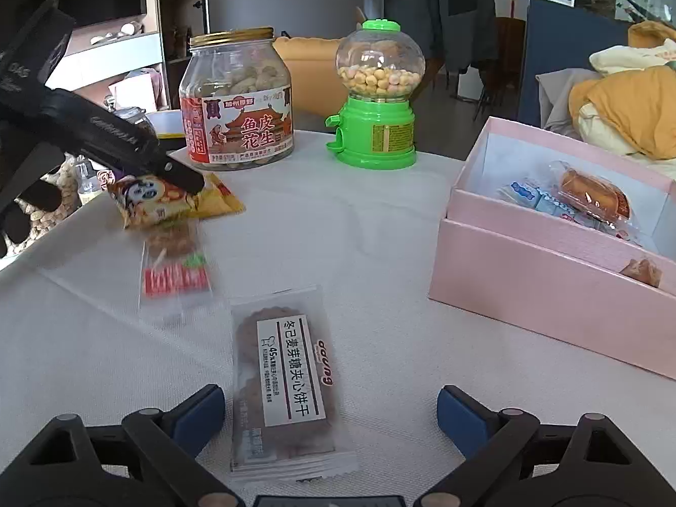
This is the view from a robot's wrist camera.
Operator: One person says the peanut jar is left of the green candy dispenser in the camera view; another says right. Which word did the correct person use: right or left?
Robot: left
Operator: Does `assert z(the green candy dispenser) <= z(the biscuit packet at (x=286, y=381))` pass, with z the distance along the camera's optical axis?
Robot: no
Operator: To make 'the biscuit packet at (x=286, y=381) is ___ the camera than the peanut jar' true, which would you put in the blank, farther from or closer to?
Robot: closer to
